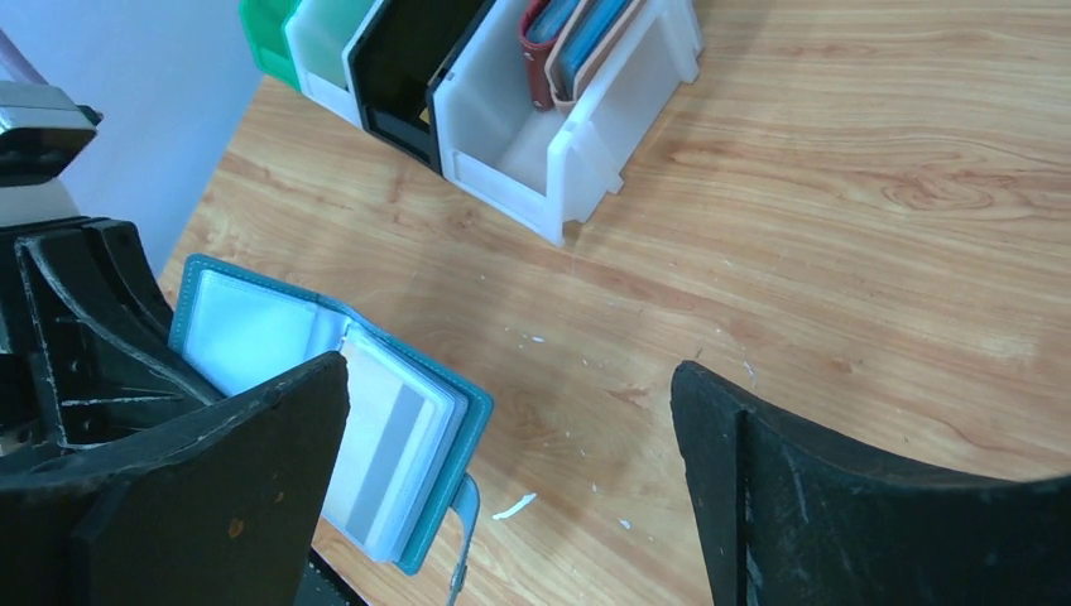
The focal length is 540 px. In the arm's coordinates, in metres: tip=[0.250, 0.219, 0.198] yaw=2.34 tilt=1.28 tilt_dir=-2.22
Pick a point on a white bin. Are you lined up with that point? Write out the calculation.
White bin: at (563, 150)
Going straight down, the gripper lands at: (678, 437)
Gap right in the image ≈ -0.029 m
Gap up in the image ≈ 0.149 m
Image right, in the arm's axes = (cos(yaw), sin(yaw)) = (cos(2.34), sin(2.34)) = (-0.696, 0.718)
Image up, in the arm's axes = (-sin(yaw), cos(yaw)) = (-0.718, -0.696)
Move = gap right · image right + gap up · image up = -0.029 · (-0.696, 0.718) + 0.149 · (-0.718, -0.696) = (-0.087, -0.125) m
New position = tip + move = (0.250, 0.219) + (-0.087, -0.125) = (0.163, 0.094) m
Distance to move = √((-0.087)² + (-0.125)²) = 0.152 m
Lined up (within 0.02 m)? 0.152 ≥ 0.02, so no
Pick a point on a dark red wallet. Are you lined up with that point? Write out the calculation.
Dark red wallet: at (537, 51)
Going straight down, the gripper lands at: (678, 437)
Gap right in the image ≈ -0.034 m
Gap up in the image ≈ 0.209 m
Image right, in the arm's axes = (cos(yaw), sin(yaw)) = (cos(2.34), sin(2.34)) = (-0.696, 0.718)
Image up, in the arm's axes = (-sin(yaw), cos(yaw)) = (-0.718, -0.696)
Move = gap right · image right + gap up · image up = -0.034 · (-0.696, 0.718) + 0.209 · (-0.718, -0.696) = (-0.126, -0.170) m
New position = tip + move = (0.250, 0.219) + (-0.126, -0.170) = (0.124, 0.049) m
Distance to move = √((-0.126)² + (-0.170)²) = 0.212 m
Lined up (within 0.02 m)? 0.212 ≥ 0.02, so no
